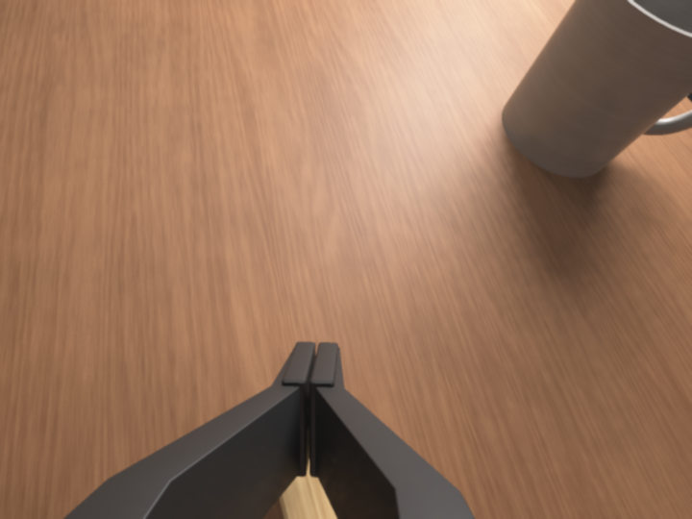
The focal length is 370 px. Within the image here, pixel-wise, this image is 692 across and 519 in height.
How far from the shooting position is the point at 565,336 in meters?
0.182

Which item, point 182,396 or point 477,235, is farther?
point 477,235

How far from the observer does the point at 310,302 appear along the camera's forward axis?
168 millimetres

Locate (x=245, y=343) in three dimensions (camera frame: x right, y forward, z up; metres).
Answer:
(-0.042, 0.155, -0.035)

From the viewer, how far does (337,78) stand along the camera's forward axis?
9.41 inches

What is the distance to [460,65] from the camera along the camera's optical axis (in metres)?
0.268

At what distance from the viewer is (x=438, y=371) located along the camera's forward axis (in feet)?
0.537

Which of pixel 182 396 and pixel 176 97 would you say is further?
pixel 176 97

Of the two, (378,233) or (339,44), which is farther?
(339,44)

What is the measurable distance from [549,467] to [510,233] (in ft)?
0.372

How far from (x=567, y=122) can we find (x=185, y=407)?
23.4cm

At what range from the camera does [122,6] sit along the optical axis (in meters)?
0.235

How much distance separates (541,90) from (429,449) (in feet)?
0.649

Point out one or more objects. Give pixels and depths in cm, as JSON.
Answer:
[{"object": "mug", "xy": [603, 84], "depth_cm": 18.4}]

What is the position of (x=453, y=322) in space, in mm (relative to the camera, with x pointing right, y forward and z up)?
(50, 175, -30)

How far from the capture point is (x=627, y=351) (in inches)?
7.26

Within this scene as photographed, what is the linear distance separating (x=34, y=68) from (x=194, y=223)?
0.432ft

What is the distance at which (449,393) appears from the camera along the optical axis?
6.30 inches
